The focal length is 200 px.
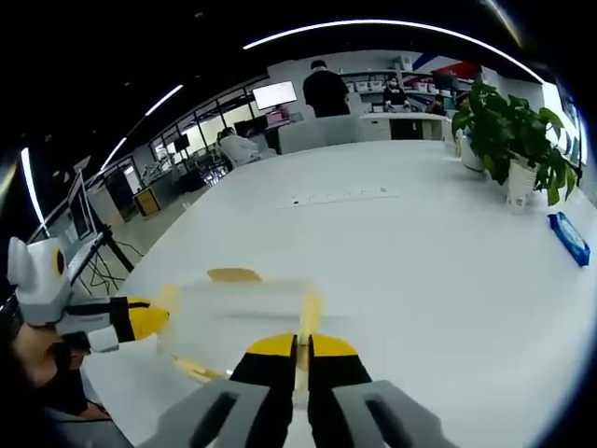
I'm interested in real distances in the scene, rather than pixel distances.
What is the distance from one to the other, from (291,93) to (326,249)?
2.859 meters

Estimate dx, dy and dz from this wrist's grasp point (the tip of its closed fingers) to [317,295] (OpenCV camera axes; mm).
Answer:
(12, 17, 117)

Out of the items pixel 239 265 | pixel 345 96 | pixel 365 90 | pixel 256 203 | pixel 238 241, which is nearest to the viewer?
pixel 239 265

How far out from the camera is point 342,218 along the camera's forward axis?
0.370 meters

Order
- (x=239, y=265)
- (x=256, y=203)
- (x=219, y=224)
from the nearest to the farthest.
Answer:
(x=239, y=265) → (x=219, y=224) → (x=256, y=203)

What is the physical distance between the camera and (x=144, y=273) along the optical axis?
1.338 feet

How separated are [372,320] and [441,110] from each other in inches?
173.30

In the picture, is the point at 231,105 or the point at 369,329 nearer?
the point at 369,329

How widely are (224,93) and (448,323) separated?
577.5cm

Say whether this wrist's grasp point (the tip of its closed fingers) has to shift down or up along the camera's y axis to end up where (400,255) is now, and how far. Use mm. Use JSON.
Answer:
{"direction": "up", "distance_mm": 32}

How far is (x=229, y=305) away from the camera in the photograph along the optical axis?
0.242 m

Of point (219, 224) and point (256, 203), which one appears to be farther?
point (256, 203)

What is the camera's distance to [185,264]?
38.5cm

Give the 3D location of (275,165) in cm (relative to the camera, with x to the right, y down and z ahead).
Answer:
(-11.0, -33.8, 85.2)

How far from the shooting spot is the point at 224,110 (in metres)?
4.117

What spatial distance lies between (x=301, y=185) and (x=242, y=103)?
506.5 cm

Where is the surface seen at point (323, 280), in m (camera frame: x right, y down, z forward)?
(0.033, 0.057, 0.265)

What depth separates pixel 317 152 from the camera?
0.868 m

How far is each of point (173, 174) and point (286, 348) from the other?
519.0cm

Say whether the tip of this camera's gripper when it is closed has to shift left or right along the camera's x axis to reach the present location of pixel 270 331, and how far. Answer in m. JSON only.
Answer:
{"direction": "left", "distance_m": 0.044}

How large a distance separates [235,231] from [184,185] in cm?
464.2

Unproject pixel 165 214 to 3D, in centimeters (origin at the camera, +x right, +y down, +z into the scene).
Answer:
(-271.3, -50.8, 328.9)

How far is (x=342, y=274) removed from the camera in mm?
264

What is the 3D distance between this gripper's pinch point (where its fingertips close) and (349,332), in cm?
9.4

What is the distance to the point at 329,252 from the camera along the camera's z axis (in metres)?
0.306

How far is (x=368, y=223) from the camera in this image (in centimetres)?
33.9

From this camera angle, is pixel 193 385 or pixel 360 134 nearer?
pixel 193 385
